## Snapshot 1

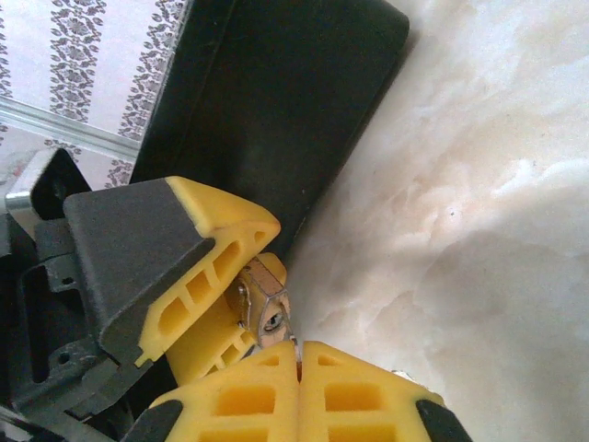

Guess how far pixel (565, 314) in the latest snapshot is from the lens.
Pixel (565, 314) in the latest snapshot sits about 8.7cm away.
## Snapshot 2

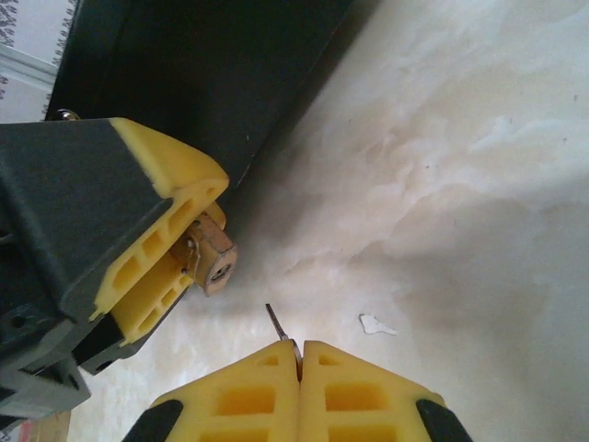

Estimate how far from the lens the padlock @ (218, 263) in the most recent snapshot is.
The padlock @ (218, 263) in the most recent snapshot sits about 12.1cm away.
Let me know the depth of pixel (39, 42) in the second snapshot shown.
Estimated at 66.7cm.
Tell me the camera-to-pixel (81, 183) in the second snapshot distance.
That's 9.6cm.
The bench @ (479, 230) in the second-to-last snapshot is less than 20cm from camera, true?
yep
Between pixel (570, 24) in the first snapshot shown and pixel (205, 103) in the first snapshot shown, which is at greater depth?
Pixel (205, 103) in the first snapshot shown.
